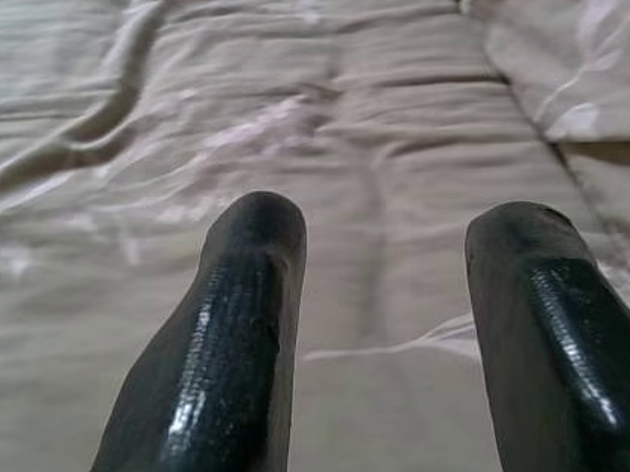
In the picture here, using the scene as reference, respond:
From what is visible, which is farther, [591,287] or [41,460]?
[41,460]

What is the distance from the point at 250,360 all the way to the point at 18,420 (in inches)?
10.05

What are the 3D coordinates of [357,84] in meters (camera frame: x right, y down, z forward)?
(0.030, -0.105, 0.420)

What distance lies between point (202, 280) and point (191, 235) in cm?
26.9

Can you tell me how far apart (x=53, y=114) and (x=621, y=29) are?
0.348 metres

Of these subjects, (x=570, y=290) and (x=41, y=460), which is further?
(x=41, y=460)

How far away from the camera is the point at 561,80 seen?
0.329m

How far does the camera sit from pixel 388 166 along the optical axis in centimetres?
36.9

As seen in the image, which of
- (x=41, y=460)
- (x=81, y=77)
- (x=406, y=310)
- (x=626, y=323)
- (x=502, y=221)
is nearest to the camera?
(x=626, y=323)

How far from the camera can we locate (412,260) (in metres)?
0.321

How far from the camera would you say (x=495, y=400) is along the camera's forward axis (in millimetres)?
89

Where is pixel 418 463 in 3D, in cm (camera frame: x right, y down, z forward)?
(4.3, 9.4, 25.6)

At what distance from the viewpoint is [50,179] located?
1.213ft

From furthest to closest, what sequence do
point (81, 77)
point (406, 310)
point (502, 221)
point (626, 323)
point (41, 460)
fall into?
point (81, 77) > point (406, 310) > point (41, 460) > point (502, 221) > point (626, 323)

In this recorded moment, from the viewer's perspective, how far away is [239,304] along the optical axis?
6.6 cm

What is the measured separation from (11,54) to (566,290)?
47.5 cm

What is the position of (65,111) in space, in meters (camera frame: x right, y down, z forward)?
(-0.165, -0.082, 0.407)

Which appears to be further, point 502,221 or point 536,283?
point 502,221

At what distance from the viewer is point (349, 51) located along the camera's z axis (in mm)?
443

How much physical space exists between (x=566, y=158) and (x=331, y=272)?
0.495 ft

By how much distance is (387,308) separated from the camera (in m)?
0.304

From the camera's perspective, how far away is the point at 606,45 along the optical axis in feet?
0.999

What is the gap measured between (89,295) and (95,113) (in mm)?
146
